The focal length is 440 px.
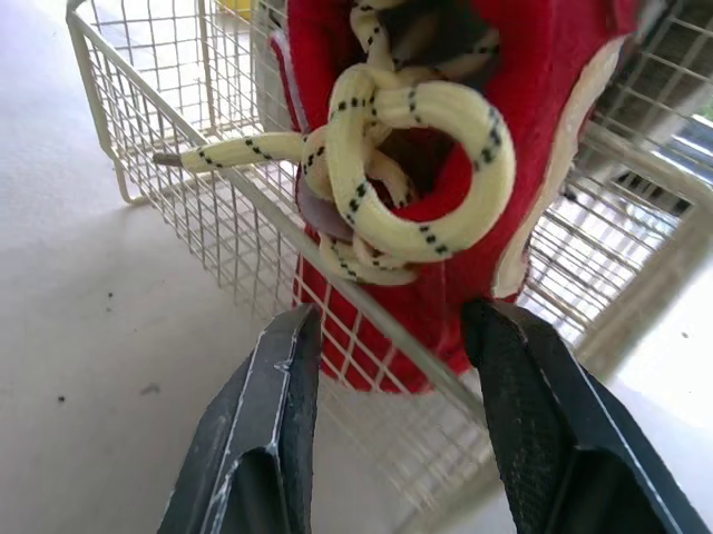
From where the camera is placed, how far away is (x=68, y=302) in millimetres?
212

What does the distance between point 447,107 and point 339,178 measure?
0.022m

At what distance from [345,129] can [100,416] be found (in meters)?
0.169

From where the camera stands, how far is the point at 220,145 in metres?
0.105

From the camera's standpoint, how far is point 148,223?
0.827ft

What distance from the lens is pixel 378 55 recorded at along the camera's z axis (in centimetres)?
8.2

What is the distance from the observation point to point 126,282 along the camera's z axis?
0.224m

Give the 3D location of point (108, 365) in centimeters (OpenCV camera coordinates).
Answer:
(-11.0, 4.3, 19.4)

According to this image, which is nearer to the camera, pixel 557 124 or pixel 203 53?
pixel 557 124

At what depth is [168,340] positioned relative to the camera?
8.11 inches

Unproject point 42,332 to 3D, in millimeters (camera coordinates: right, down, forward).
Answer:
(-144, 29, 200)

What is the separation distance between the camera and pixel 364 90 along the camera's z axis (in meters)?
0.076

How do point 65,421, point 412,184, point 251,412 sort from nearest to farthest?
point 251,412 → point 412,184 → point 65,421

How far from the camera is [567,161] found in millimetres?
95

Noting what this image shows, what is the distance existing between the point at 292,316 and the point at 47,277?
19.9 centimetres

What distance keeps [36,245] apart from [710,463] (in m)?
0.356

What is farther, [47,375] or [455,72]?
[47,375]

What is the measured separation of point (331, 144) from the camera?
0.077 metres

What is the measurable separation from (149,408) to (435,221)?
16.3 cm

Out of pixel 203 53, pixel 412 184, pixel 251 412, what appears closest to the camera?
pixel 251 412

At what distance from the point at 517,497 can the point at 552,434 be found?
0.056 feet

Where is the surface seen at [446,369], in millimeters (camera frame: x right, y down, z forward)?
(21, 23, 100)

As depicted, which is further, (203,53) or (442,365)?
(203,53)
